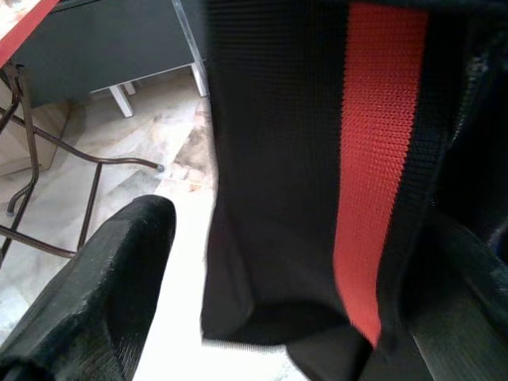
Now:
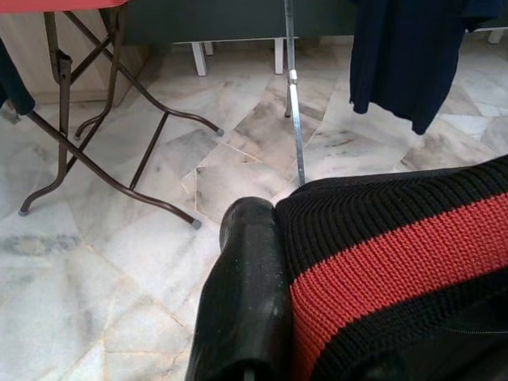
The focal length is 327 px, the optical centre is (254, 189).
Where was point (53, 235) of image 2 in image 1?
[6, 326]
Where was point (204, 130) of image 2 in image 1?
[144, 170]
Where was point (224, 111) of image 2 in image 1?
[159, 146]
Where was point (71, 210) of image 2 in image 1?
[21, 292]
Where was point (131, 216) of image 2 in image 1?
hidden
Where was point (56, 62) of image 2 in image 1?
out of view
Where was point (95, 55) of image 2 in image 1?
[3, 125]
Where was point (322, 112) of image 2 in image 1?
hidden
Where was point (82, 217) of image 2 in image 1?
[34, 296]
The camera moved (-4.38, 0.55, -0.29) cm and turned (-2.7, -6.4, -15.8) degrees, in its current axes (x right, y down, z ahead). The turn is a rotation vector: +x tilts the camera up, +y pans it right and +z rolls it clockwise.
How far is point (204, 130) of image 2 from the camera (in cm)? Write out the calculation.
Match in image 1: (144, 170)
Lens distortion: small
Corrected for the turn = (144, 170) rotated by (2.7, 6.4, 15.8) degrees = (193, 132)
Disparity in x = 193 − 204 = -11 px
Pixels from centre = 193 − 254 = -61 px
Depth = (focal length × move right − pixels from centre × move ahead) ÷ disparity = (327 × (-4.38) − (-61) × (-0.29)) ÷ (-11) = (-1432.26 − 17.69) ÷ (-11) = -1449.95 ÷ (-11) = 131.8 cm
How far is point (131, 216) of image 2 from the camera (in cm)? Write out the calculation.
Match in image 1: hidden, so can't triangulate
Depth ≈ 102.8 cm
